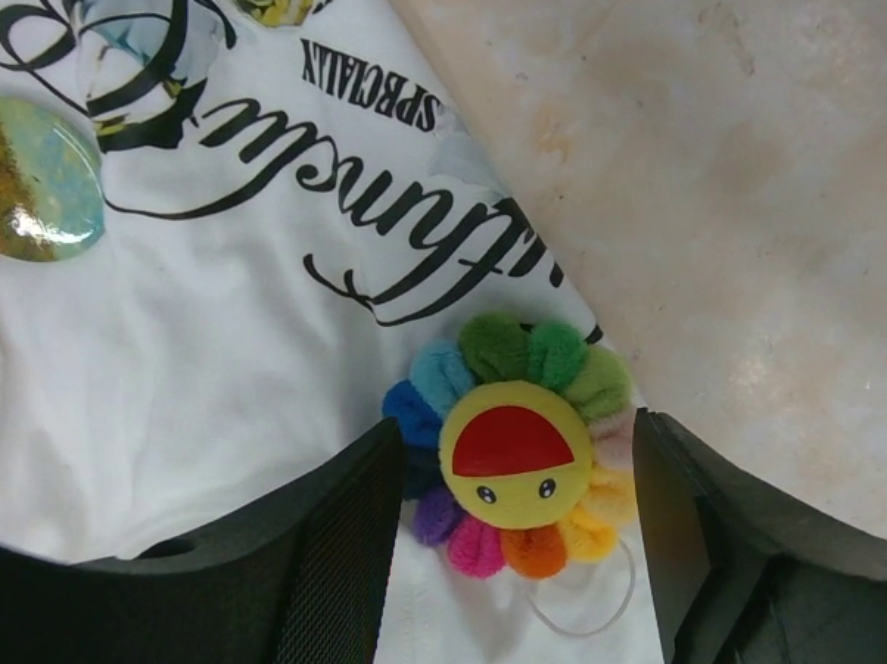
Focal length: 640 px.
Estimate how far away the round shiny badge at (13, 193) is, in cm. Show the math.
Real size: about 4.3 cm
Edges: (13, 97), (13, 258)
Size in the image = 258 - 97 = 161 px
Depth = focal length * real size / size in the image = 640 * 4.3 / 161 = 17.1 cm
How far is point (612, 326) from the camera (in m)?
0.173
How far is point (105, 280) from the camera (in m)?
0.175
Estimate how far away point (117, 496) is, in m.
0.193
